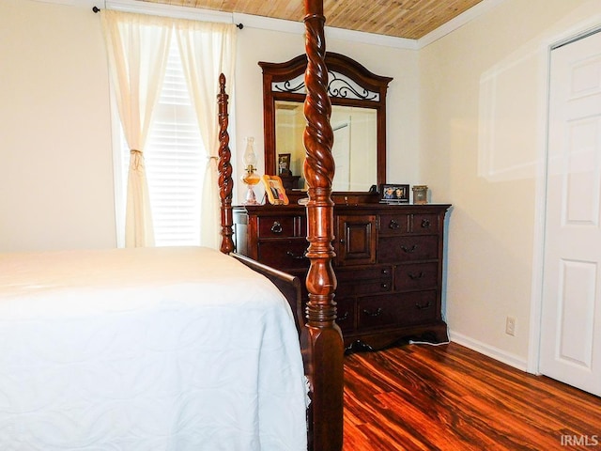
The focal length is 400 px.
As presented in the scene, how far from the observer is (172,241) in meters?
3.17

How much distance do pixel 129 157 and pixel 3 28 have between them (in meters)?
1.15

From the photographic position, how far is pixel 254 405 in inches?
46.9

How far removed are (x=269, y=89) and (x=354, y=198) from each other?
117cm

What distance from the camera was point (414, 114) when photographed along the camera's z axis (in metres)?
3.81

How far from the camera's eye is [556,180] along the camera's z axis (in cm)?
254

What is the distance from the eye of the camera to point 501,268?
9.67 feet

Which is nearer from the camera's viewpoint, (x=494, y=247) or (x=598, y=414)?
(x=598, y=414)

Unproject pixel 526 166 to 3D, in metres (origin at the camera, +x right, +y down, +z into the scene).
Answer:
(1.52, -0.40, 2.72)

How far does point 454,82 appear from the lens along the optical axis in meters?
3.35

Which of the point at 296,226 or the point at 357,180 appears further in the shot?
the point at 357,180

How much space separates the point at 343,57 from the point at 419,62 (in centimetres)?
81

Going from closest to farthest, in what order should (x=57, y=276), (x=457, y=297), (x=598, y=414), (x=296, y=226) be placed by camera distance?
(x=57, y=276) → (x=598, y=414) → (x=296, y=226) → (x=457, y=297)

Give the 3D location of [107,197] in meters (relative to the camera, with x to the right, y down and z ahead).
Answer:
(-1.44, -0.21, 3.01)

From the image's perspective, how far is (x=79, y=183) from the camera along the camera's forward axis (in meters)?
2.94

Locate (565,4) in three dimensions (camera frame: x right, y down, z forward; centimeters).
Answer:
(162, -135, 247)

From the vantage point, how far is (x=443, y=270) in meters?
3.51

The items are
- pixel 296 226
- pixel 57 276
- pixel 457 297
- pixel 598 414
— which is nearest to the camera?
pixel 57 276

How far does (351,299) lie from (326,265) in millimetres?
1813

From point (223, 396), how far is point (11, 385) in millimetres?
549

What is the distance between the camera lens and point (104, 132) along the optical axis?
299 cm

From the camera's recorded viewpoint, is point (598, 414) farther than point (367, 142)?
No

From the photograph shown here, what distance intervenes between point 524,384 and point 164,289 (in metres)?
2.34
